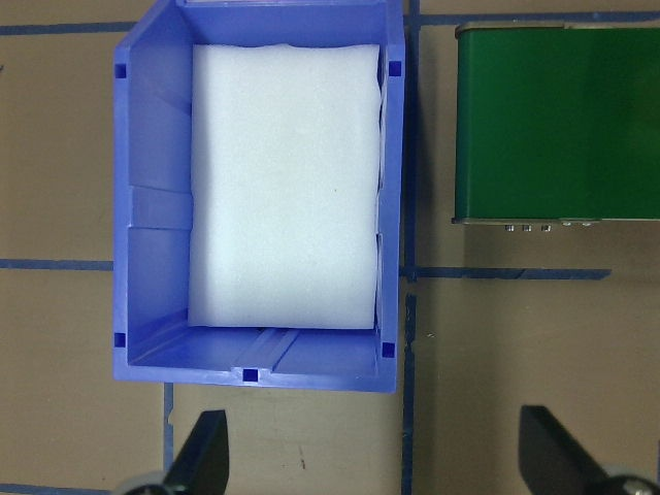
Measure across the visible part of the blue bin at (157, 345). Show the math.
Actual span: about 19.8 cm
Edges: (115, 194), (400, 195)
Span in pixels = sqrt((400 - 115)^2 + (195 - 194)^2) = 285 px
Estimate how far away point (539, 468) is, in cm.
12.6
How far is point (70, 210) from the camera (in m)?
0.481
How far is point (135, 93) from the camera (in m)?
0.340
